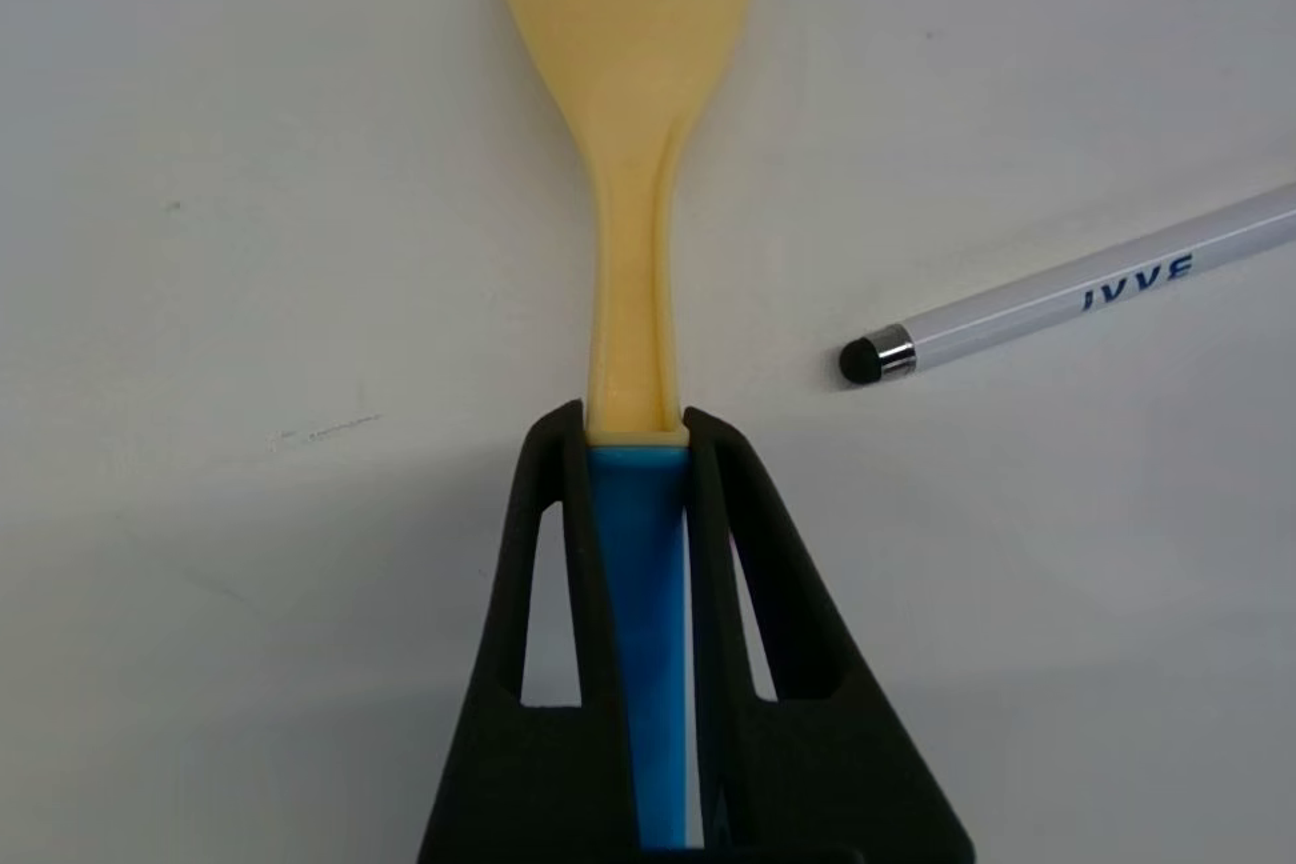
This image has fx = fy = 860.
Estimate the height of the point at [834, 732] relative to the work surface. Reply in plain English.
Its height is 7.2 centimeters.
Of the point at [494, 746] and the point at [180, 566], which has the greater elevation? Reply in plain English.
It's the point at [494, 746].
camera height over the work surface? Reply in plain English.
The camera is at 14.7 centimeters.
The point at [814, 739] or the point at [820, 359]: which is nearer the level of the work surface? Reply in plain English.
The point at [820, 359] is lower.
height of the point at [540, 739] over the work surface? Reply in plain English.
Its height is 7.0 centimeters.
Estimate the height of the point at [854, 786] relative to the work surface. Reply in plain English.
It's 7.7 centimeters up.
